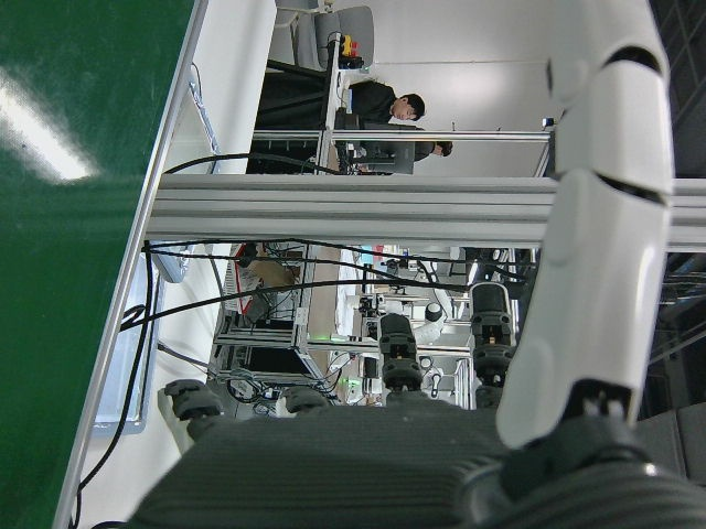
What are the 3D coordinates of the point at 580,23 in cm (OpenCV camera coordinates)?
(4.2, -4.6, 9.5)

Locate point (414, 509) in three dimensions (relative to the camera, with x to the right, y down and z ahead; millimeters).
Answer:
(9, 37, 77)

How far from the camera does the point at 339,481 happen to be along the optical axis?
8.2cm

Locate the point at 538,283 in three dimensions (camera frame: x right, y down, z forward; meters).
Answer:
(0.032, 0.003, 0.089)

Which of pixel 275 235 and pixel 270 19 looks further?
pixel 270 19

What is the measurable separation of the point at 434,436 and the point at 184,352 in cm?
99.9

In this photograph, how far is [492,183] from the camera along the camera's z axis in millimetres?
463

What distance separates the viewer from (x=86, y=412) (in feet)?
0.901

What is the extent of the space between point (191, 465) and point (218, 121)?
1151mm

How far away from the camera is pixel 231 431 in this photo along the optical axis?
0.315 ft

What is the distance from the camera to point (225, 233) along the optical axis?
18.92 inches

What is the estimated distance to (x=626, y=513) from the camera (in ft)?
0.220

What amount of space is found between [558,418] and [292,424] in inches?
1.89

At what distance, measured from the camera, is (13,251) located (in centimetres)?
22.2

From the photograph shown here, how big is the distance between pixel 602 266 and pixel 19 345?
240mm

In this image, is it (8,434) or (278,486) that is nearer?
(278,486)

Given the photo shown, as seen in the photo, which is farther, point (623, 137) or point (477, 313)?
point (477, 313)

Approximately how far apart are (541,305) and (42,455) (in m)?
0.251

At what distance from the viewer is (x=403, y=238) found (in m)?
0.466

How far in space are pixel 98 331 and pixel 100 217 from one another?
0.064 metres

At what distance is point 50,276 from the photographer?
0.805ft

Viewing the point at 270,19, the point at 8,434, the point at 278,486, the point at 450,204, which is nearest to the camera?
the point at 278,486

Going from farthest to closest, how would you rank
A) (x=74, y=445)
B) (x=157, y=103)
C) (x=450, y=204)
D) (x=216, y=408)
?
(x=450, y=204) > (x=157, y=103) > (x=74, y=445) > (x=216, y=408)
